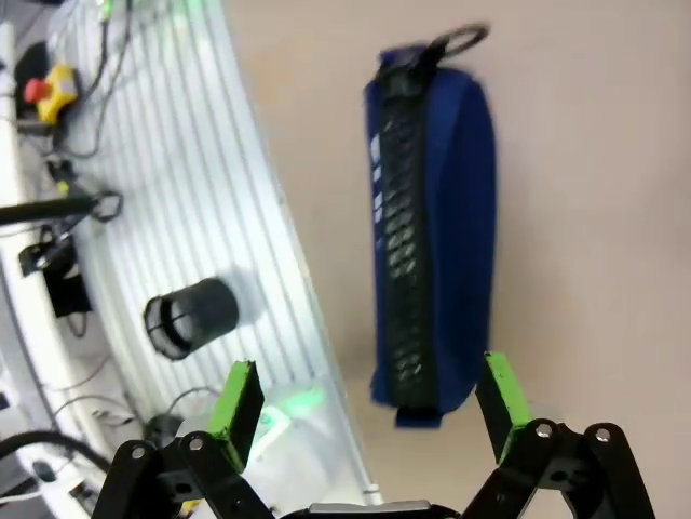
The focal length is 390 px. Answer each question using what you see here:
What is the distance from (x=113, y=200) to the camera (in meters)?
0.526

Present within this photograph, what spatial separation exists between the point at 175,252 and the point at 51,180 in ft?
1.106

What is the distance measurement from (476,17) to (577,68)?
3.11 inches

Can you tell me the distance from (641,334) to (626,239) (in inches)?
2.91

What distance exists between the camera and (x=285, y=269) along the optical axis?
47.5cm

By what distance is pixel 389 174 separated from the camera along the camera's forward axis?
0.188m

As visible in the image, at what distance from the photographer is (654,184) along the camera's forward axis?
0.212 metres

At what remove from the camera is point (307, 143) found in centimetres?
28.9

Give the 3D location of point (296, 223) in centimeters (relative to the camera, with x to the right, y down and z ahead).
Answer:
(-3.8, -3.5, 30.4)

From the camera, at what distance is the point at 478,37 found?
0.763 ft

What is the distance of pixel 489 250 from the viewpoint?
0.245 m

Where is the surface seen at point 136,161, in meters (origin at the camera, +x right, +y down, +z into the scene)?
(-0.311, -0.158, 0.518)

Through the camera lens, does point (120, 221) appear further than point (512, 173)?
Yes

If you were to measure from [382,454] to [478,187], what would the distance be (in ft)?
0.782

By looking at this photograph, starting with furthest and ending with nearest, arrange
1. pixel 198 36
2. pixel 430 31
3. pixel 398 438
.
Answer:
pixel 198 36, pixel 398 438, pixel 430 31

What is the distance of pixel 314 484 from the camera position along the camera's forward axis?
448 millimetres

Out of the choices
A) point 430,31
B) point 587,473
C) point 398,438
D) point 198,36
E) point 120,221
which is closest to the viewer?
point 587,473

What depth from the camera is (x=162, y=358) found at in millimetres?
576

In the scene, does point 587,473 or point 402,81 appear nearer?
point 587,473

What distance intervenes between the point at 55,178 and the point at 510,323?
0.743 m

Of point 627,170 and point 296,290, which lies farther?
point 296,290

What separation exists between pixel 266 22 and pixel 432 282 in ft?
0.828

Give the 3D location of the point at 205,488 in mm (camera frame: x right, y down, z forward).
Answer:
(-32, 51, 77)
